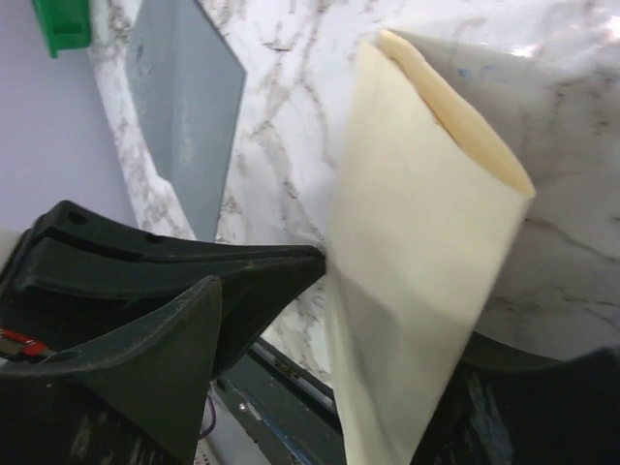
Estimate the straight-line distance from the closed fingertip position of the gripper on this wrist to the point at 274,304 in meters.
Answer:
0.044

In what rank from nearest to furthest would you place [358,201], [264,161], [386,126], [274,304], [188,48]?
[386,126] < [358,201] < [274,304] < [264,161] < [188,48]

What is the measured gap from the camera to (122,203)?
0.749 m

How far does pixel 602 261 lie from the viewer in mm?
90

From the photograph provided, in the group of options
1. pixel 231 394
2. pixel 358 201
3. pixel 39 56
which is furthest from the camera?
pixel 39 56

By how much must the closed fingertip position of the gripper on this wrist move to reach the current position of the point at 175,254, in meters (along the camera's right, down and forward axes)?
(-0.056, -0.011, 0.023)

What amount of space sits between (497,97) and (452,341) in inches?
2.56

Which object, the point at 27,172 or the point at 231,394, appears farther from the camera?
the point at 27,172

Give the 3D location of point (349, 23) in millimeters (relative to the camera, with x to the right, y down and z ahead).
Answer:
(13, -77, 137)

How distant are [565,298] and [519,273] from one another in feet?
0.043

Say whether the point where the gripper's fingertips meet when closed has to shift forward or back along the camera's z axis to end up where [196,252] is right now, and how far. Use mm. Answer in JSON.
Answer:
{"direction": "forward", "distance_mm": 27}

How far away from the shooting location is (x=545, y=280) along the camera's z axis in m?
0.103

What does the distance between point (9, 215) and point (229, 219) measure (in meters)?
0.589

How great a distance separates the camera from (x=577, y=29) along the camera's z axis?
0.269 feet

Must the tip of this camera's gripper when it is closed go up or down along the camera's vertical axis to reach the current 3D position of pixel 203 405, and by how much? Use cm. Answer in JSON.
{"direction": "down", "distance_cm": 3.6}

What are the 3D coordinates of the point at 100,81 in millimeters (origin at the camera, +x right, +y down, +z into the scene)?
(-373, -268, 660)

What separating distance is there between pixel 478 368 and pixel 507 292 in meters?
0.059

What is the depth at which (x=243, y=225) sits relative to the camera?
0.275 meters

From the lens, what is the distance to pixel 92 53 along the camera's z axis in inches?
25.33

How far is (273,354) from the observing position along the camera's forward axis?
30.5 centimetres

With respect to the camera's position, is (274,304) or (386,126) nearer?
(386,126)

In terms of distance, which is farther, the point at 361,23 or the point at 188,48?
the point at 188,48

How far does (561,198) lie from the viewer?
0.309 ft

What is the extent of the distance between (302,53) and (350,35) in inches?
1.27

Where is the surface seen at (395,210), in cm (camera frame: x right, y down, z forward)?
(2.7, -0.8, 12.3)

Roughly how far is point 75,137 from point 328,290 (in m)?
0.710

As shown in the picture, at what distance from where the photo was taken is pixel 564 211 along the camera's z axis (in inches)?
3.71
